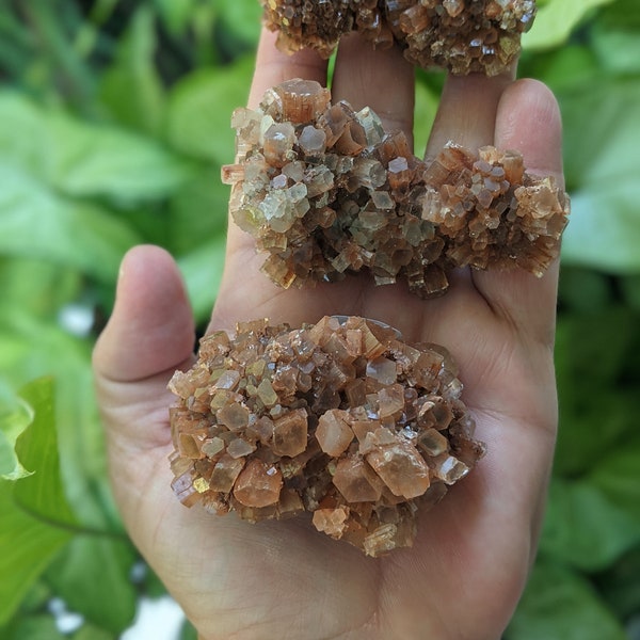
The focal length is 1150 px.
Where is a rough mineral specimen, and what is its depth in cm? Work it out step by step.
Pixel: (379, 197)
Opposite edges: (228, 165), (558, 236)
Size in the image = √((558 − 228)² + (236 − 165)²) = 338 px
Real size ≈ 8.5 cm
Distance = focal length × real size ÷ size in the image = 1150 × 8.5 ÷ 338 = 28.9 cm
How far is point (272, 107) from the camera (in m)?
0.287
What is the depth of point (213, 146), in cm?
39.5
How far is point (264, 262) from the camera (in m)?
0.299
